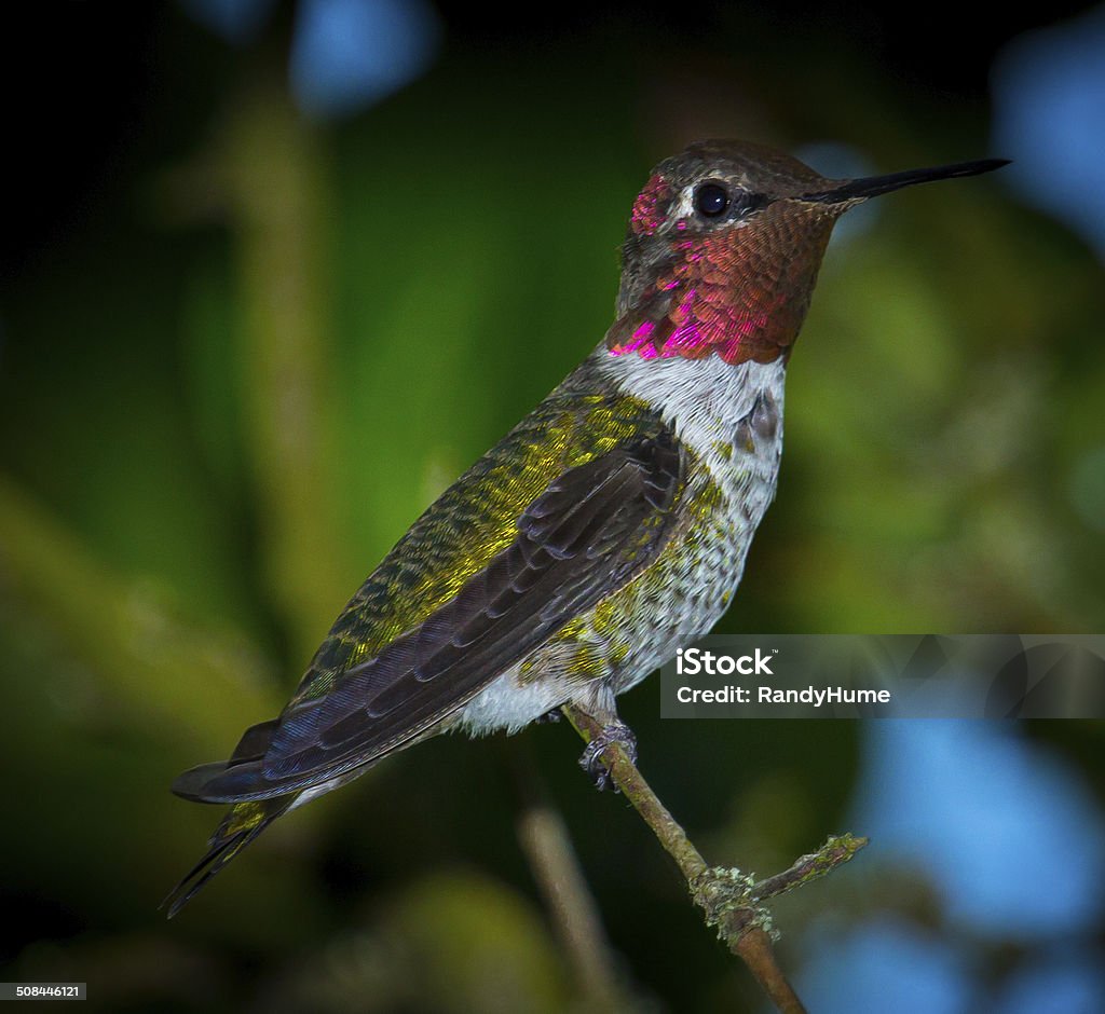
the spot at (209,709) depth (mm): 187
depth reading for the hummingbird at (577,505) (mm): 159
farther object (the spot at (38,240) | the spot at (609,410)): spot at (38,240)
the spot at (915,129) depth from viewpoint (mm): 212
est. distance the hummingbird at (577,505) to the spot at (609,410) (mm): 12
est. distance the spot at (38,240) to the spot at (209,709) (mm): 63
